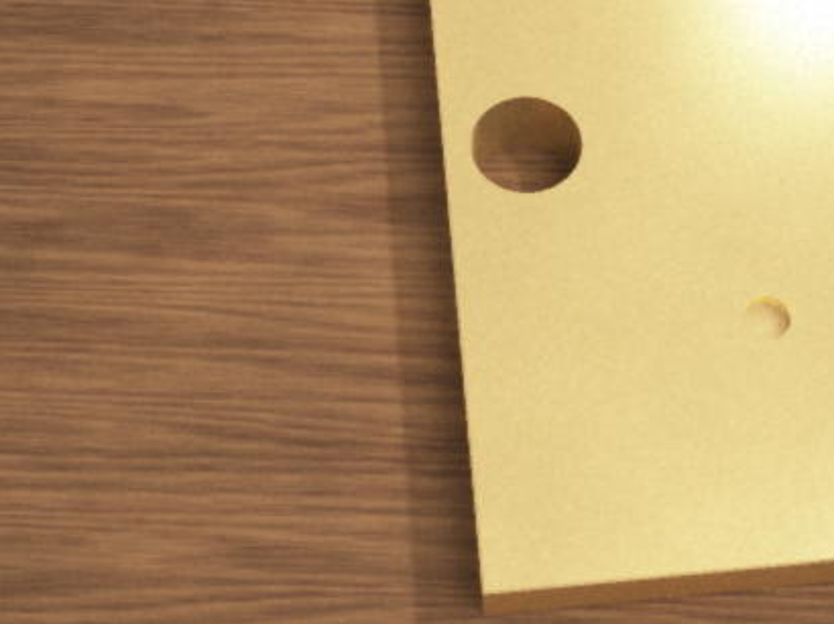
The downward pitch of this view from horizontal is 66°.
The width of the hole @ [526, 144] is 2.5 centimeters.
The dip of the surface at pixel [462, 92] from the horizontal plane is 0°.
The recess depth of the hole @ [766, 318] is 0.3 centimeters.
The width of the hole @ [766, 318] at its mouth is 1.0 centimeters.
